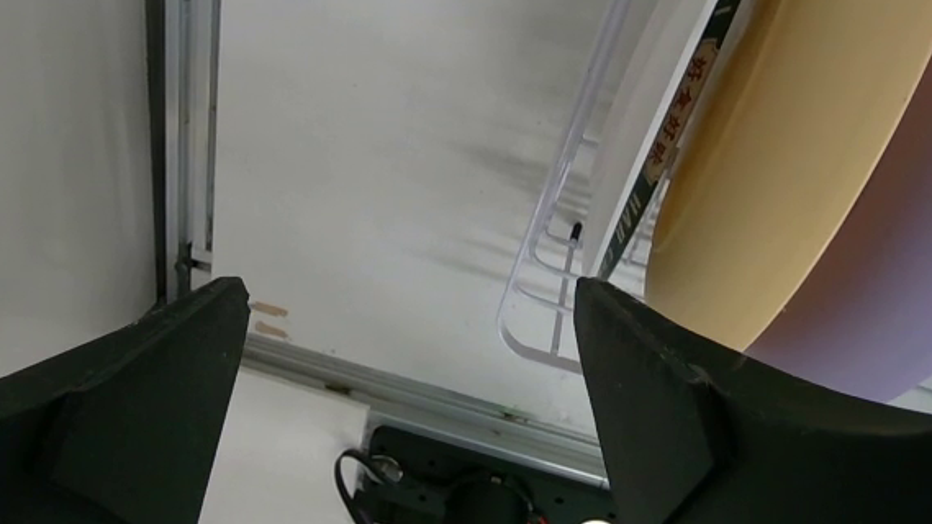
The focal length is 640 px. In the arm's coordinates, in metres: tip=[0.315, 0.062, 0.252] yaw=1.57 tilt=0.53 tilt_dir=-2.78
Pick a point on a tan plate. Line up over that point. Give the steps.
Tan plate: at (831, 56)
Going straight down, the gripper lands at: (506, 90)
Gap right in the image ≈ 0.101 m
Gap up in the image ≈ 0.047 m
Image right, in the arm's axes = (cos(yaw), sin(yaw)) = (cos(1.57), sin(1.57)) = (0.001, 1.000)
Image up, in the arm's axes = (-sin(yaw), cos(yaw)) = (-1.000, 0.001)
Move = gap right * image right + gap up * image up = 0.101 * (0.001, 1.000) + 0.047 * (-1.000, 0.001) = (-0.047, 0.101) m
Target = tip + move = (0.315, 0.062) + (-0.047, 0.101) = (0.268, 0.163) m
Length of the move = sqrt((-0.047)^2 + 0.101^2) = 0.111 m
Lined up before moving (within 0.02 m)? 0.111 >= 0.02, so no
